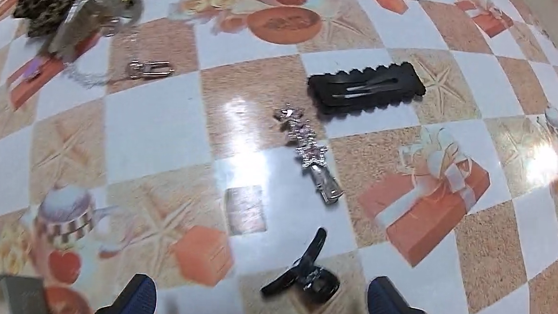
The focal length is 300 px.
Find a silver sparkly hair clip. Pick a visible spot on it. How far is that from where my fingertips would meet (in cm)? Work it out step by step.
Where the fingertips would meet: at (259, 273), depth: about 13.1 cm
Silver sparkly hair clip: at (309, 153), depth: about 16.1 cm
Forward = object depth - fingertip depth = 16.1 - 13.1 = 3.0 cm
Right of the fingertips: about 2.8 cm
Down from the fingertips: about -5.9 cm
Distance = sqrt(forward^2 + right^2 + down^2) = sqrt(3.0^2 + 2.8^2 + (-5.9)^2) = 7.2 cm
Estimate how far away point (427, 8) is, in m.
0.195
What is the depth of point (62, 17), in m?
0.151
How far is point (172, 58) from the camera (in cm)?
17.7
